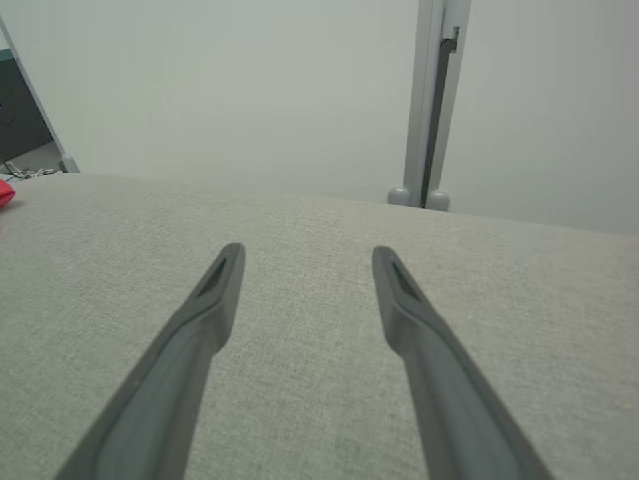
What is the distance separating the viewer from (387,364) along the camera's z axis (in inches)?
7.11

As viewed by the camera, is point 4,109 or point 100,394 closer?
point 100,394

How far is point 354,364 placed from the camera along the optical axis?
0.182m

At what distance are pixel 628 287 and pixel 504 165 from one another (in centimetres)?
34.9

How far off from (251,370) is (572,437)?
16.0 centimetres

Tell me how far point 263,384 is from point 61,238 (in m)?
0.278

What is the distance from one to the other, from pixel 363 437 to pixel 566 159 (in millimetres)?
535

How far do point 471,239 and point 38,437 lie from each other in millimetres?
322

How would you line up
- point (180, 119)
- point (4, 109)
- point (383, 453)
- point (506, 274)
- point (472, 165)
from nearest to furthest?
point (383, 453)
point (506, 274)
point (472, 165)
point (180, 119)
point (4, 109)

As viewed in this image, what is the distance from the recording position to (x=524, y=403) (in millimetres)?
160

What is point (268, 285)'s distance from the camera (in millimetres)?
238

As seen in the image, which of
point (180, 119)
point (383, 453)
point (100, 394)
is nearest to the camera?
point (383, 453)

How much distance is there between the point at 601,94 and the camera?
0.429 metres

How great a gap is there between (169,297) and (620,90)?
59.4 cm

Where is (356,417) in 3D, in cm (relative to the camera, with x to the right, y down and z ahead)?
(1.8, 8.6, 15.9)

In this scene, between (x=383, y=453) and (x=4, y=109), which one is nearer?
(x=383, y=453)

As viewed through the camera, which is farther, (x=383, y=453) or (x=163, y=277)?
(x=163, y=277)

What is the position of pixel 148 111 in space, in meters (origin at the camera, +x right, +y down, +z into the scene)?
(-0.398, -0.300, 0.734)

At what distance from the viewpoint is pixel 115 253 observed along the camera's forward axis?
284 mm

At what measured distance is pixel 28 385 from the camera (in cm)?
18.1

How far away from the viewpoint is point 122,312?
0.731 feet

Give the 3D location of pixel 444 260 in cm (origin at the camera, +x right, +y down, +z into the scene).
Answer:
(9.8, 1.6, 25.7)

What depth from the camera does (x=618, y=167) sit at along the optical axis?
0.468 metres
